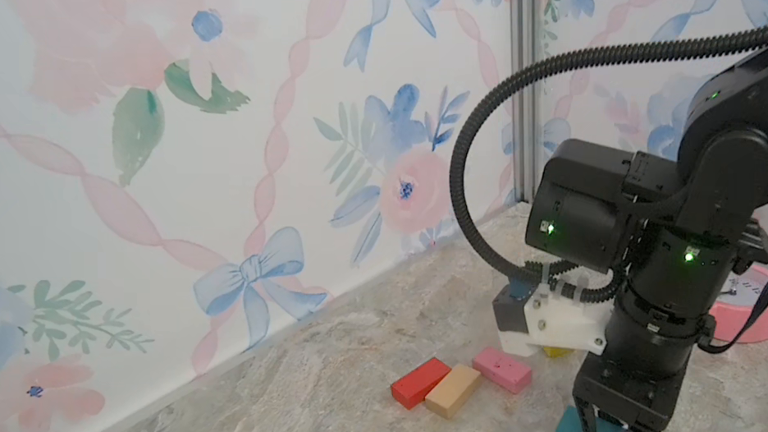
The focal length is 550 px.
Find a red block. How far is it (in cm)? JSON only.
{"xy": [421, 381], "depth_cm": 56.9}
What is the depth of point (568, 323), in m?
0.411
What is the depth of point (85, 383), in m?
0.565
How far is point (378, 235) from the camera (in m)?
0.796
